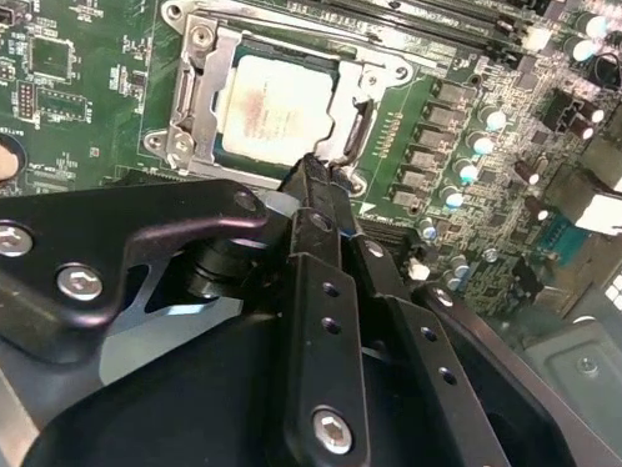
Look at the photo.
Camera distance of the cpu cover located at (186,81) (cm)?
19 cm
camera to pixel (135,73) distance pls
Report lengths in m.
0.19 m
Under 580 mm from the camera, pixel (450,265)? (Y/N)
Y
